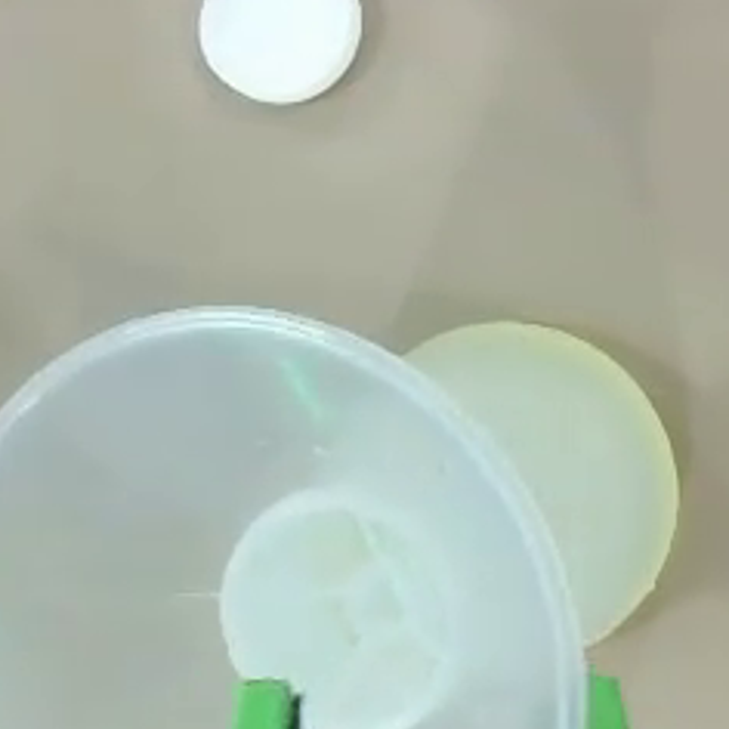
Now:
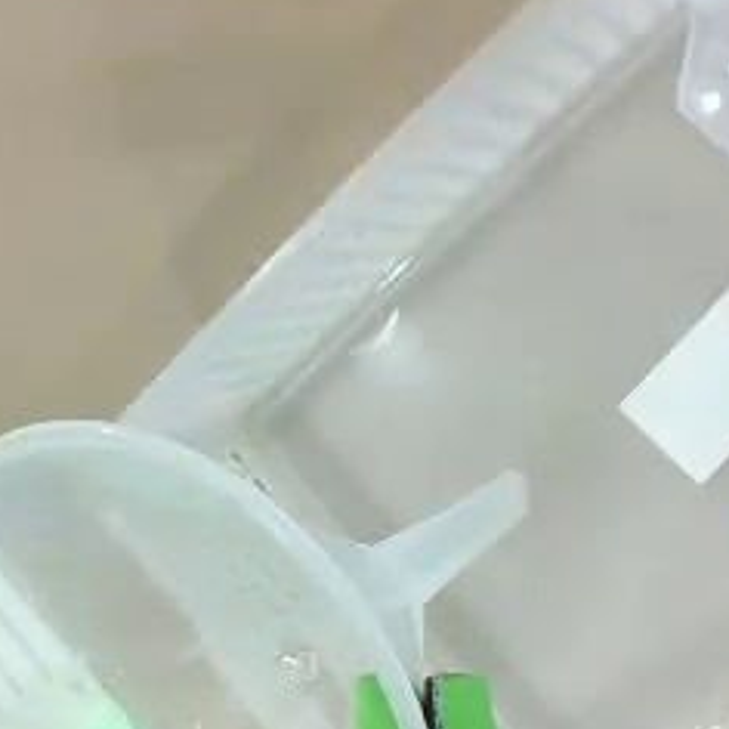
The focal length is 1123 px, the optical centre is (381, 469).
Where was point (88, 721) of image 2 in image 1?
out of view
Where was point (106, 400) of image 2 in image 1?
out of view
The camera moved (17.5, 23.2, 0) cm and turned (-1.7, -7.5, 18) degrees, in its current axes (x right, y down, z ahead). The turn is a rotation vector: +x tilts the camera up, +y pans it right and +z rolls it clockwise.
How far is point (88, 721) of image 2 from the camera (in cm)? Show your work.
In image 1: out of view, so can't triangulate
Depth by eye ≈ 17.4 cm
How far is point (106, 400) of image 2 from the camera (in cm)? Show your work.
In image 1: out of view, so can't triangulate
Depth by eye ≈ 41.4 cm
